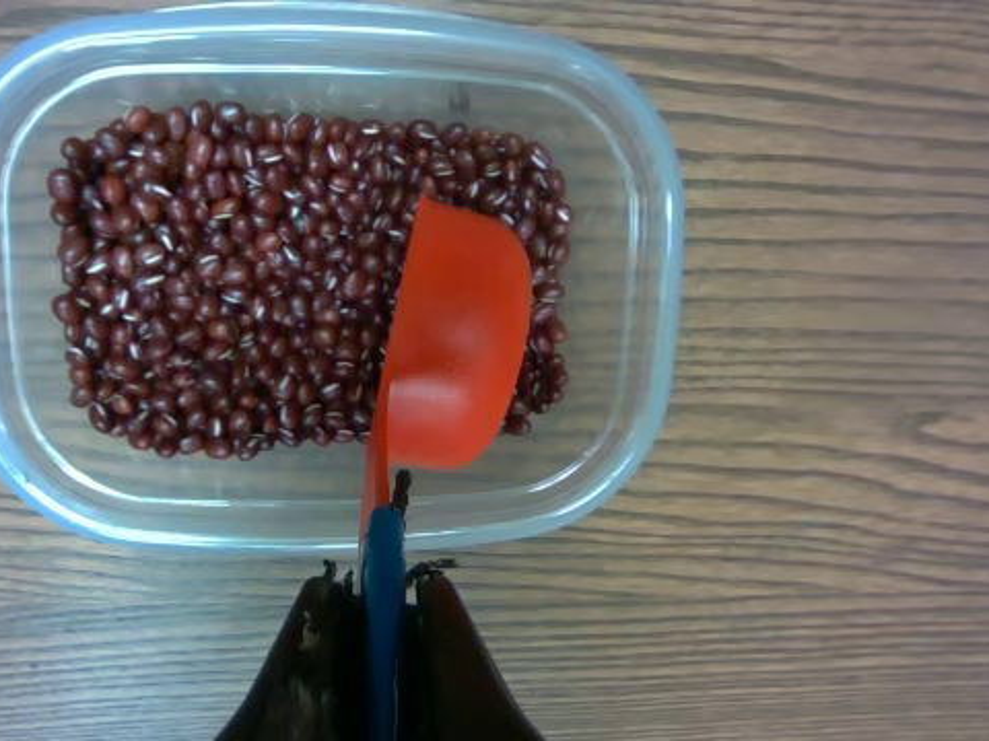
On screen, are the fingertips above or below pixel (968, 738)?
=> In the image, the fingertips are above pixel (968, 738).
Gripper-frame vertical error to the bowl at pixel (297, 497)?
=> Move 0.065 metres down.
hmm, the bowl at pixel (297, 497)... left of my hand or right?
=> The bowl at pixel (297, 497)? left.
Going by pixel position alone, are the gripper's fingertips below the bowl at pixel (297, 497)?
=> Yes.
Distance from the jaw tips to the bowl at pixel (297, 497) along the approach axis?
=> Still 0.118 metres.
